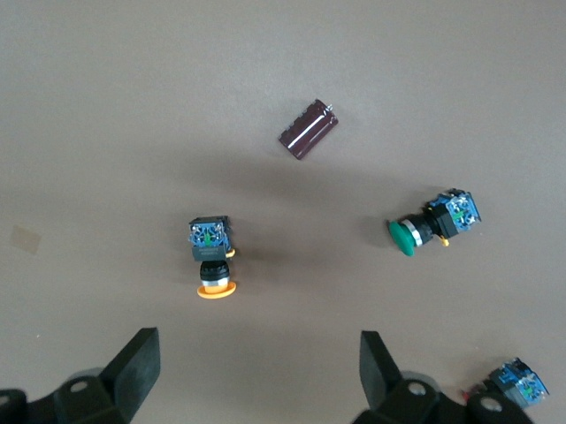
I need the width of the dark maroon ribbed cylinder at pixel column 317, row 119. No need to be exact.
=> ~3 cm
